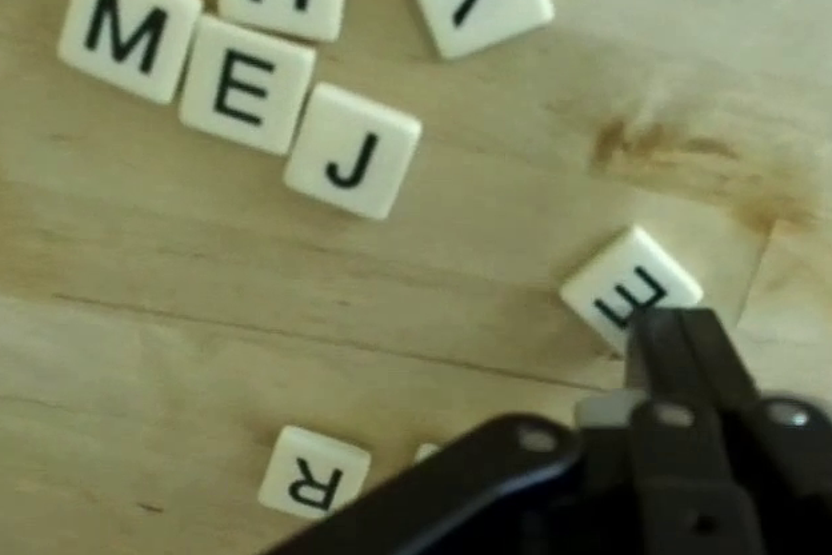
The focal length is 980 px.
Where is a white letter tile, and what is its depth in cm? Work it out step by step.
Position in the image: (131, 19)
Edge pixels: (71, 1), (187, 52)
Apparent size = sqrt((187 - 71)^2 + (52 - 1)^2) = 127 px
True size: about 1.9 cm
Depth = focal length * true size / apparent size = 980 * 1.9 / 127 = 14.7 cm
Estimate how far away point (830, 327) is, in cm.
18.0
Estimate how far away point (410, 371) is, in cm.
18.7
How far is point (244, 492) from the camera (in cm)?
20.2
